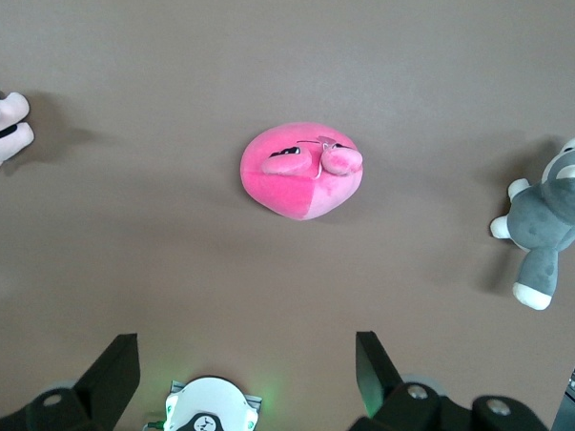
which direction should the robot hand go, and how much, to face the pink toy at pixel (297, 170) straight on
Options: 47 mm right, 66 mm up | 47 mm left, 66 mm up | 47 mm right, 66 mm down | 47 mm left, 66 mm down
47 mm right, 66 mm up
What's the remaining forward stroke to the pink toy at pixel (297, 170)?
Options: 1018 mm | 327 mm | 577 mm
327 mm
